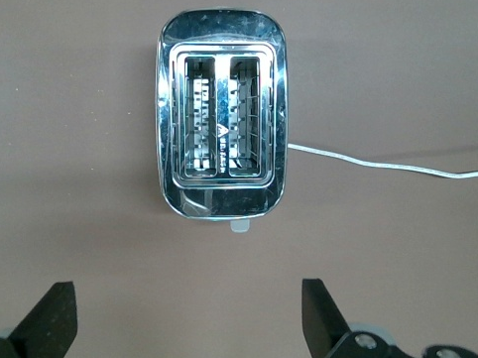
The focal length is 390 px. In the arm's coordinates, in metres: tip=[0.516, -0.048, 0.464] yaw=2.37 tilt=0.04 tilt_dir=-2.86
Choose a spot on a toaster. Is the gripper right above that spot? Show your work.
Toaster: at (222, 140)
Going straight down, the gripper lands at: (198, 177)
Gap right in the picture ≈ 0.029 m
Gap up in the picture ≈ 0.043 m
Picture right, in the arm's axes = (cos(yaw), sin(yaw)) = (cos(2.37), sin(2.37)) = (-0.717, 0.697)
Picture up, in the arm's axes = (-sin(yaw), cos(yaw)) = (-0.697, -0.717)
Move = gap right × picture right + gap up × picture up = 0.029 × (-0.717, 0.697) + 0.043 × (-0.697, -0.717) = (-0.051, -0.011) m
New position = tip + move = (0.516, -0.048) + (-0.051, -0.011) = (0.465, -0.059) m
Distance to move = √((-0.051)² + (-0.011)²) = 0.052 m
Lined up (within 0.02 m)? 0.052 ≥ 0.02, so no
